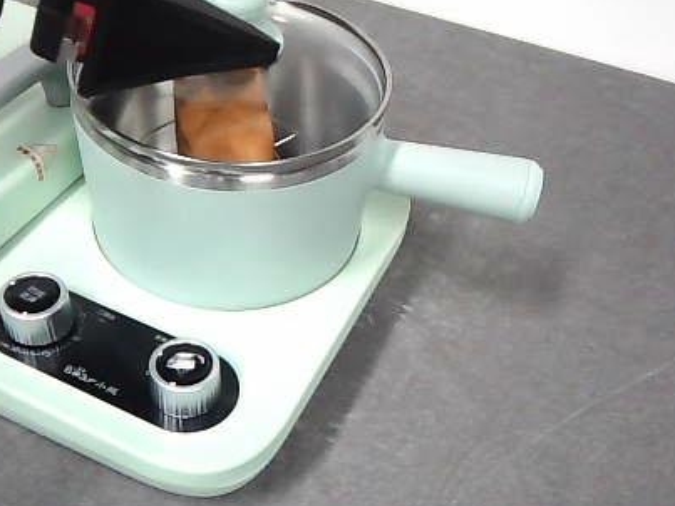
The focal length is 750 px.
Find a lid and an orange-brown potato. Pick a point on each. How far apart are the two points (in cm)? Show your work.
Lid: at (334, 66), depth ≈ 40.6 cm
Orange-brown potato: at (225, 119), depth ≈ 36.6 cm
Gap in the image plane ≈ 7.0 cm
Depth gap = 40.6 − 36.6 = 4.0 cm
Distance = √(gap in the image plane² + depth gap²) = √(7.0² + 4.0²) = 8.1 cm
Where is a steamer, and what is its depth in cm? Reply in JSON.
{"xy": [228, 218], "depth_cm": 34.6}
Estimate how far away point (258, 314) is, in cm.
39.5
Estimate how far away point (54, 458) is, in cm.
39.6
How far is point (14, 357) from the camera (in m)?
0.365
